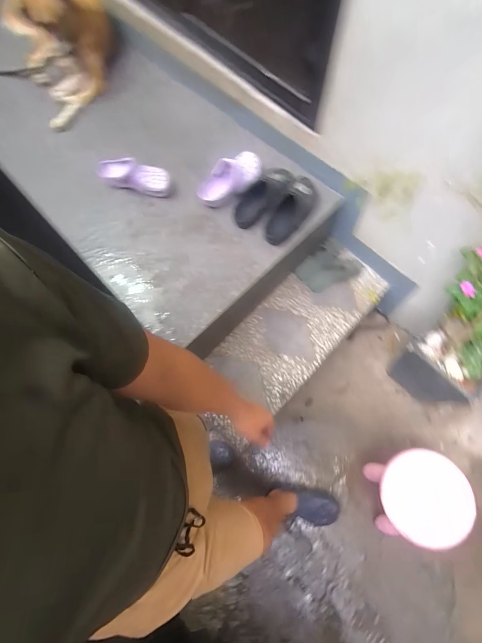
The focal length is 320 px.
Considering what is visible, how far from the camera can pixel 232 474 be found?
4.322 ft

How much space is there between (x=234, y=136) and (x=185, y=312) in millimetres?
729

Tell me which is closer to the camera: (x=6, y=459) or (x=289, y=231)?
(x=6, y=459)

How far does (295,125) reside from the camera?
114.0 cm

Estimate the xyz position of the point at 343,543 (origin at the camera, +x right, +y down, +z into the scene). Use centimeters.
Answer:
(39.2, 85.2, 112.5)

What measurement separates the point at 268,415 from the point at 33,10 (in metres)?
1.640

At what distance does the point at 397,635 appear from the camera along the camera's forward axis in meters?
1.003

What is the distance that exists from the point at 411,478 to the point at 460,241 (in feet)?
2.528

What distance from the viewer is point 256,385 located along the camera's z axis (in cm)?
118.5

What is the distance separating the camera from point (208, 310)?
1061 millimetres

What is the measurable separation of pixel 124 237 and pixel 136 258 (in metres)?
0.107

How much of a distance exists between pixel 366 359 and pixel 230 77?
4.014ft

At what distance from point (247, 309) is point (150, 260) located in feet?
1.283

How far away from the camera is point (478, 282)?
830 millimetres

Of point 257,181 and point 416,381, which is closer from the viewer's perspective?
point 257,181

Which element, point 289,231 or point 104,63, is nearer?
point 289,231

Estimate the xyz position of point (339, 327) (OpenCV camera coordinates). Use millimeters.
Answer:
(397, 27, 1249)

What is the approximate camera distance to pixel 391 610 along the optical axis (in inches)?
40.90

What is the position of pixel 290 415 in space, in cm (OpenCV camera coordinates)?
(22.2, 42.1, 137.5)

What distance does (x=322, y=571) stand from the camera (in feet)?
3.575

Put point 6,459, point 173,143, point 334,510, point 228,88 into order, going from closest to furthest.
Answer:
1. point 6,459
2. point 334,510
3. point 228,88
4. point 173,143

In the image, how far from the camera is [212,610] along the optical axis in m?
1.101

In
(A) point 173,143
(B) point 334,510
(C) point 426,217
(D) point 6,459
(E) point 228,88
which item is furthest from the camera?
(A) point 173,143
